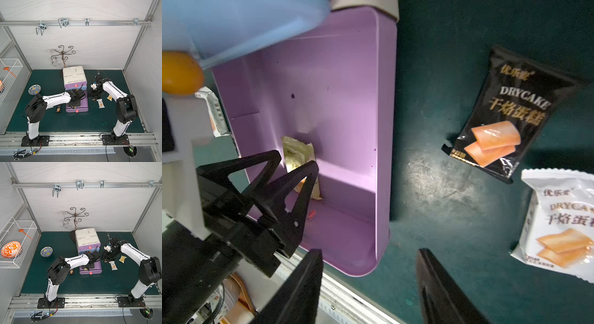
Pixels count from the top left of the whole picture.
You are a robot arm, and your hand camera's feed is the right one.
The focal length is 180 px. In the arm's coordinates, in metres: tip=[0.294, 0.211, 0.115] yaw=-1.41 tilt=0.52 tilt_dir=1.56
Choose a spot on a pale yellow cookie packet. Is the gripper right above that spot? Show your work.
Pale yellow cookie packet: at (296, 157)
Spot straight below the gripper: (416, 177)
Error right in the image: about -0.143 m
Error up in the image: about 0.001 m
Image right, in the arm's axes = (cos(yaw), sin(yaw)) = (cos(-1.41), sin(-1.41)) = (0.160, -0.987)
Image up, in the arm's axes = (-sin(yaw), cos(yaw)) = (0.987, 0.160)
Move = error right * image right + error up * image up = -0.143 * (0.160, -0.987) + 0.001 * (0.987, 0.160) = (-0.022, 0.141) m
Target = tip + move = (0.294, 0.211) + (-0.022, 0.141) = (0.272, 0.352) m
Length of the move = sqrt((-0.022)^2 + 0.141^2) = 0.143 m
Lined up (within 0.02 m)? 0.143 >= 0.02, so no
